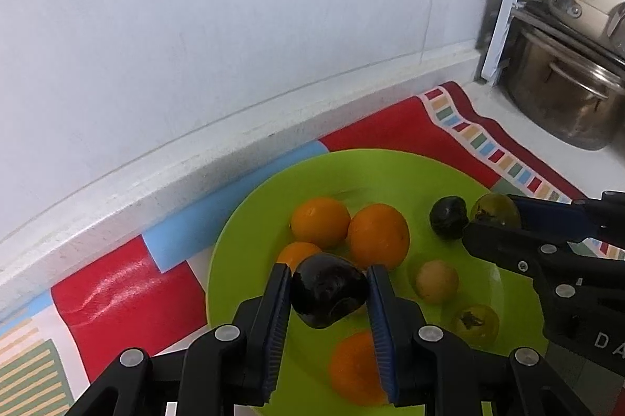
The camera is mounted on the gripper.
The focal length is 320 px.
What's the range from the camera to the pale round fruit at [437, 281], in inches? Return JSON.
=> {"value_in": 6.9}
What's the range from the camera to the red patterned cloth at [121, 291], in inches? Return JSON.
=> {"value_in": 6.8}
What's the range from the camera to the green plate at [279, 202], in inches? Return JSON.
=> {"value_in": 8.6}
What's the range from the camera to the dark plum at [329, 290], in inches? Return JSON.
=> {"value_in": 4.2}
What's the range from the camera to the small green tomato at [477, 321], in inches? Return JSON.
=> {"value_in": 6.0}
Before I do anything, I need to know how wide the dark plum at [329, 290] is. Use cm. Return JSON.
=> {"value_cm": 2.8}
